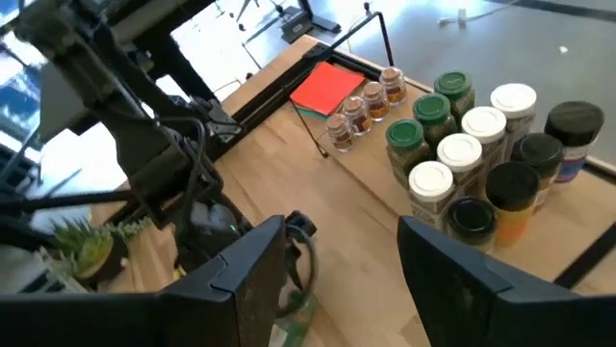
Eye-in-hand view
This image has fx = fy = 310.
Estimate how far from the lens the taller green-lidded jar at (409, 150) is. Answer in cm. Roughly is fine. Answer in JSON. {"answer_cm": 38}
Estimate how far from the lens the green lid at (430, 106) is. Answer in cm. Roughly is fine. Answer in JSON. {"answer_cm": 39}
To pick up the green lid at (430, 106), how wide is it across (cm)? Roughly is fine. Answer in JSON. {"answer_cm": 4}
